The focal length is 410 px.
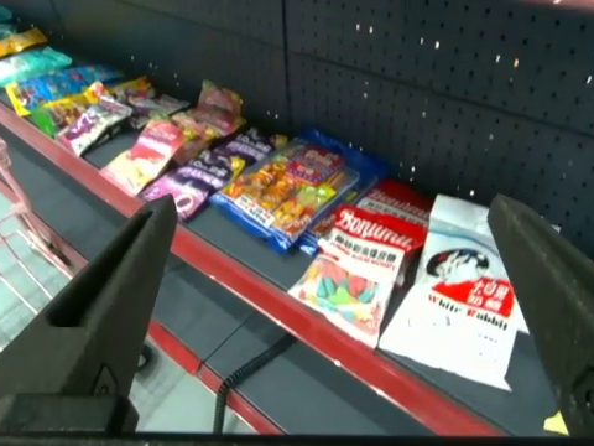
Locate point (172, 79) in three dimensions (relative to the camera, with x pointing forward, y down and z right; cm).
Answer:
(94.3, -32.9, -28.4)

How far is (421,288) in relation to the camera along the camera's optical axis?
0.484m

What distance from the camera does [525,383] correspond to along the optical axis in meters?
0.432

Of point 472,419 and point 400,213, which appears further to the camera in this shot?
point 400,213

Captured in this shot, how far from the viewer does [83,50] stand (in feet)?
3.700

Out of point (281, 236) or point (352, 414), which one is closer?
point (281, 236)

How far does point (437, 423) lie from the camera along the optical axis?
43.8cm

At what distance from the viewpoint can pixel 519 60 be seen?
1.545ft

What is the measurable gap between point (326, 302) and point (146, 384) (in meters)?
0.695

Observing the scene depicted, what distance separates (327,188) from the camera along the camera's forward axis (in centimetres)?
62.5

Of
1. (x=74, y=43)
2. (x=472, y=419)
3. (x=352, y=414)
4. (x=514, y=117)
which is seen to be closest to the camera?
(x=472, y=419)

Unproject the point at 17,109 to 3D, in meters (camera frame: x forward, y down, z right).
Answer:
(0.879, -0.242, -0.596)

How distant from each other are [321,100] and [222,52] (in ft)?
0.770

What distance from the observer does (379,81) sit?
0.602 meters

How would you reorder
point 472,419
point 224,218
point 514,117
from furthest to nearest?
point 224,218 > point 514,117 > point 472,419

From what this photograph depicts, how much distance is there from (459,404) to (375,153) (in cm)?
40.4

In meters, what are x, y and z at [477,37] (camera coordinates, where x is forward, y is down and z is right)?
(0.485, -0.221, 0.215)

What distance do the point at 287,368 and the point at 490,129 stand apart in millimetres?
620

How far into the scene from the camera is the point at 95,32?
1.041m

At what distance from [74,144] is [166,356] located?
0.545 m

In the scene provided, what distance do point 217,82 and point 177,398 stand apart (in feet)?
2.366

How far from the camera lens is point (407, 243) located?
0.514m

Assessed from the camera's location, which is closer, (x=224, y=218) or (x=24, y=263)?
(x=224, y=218)
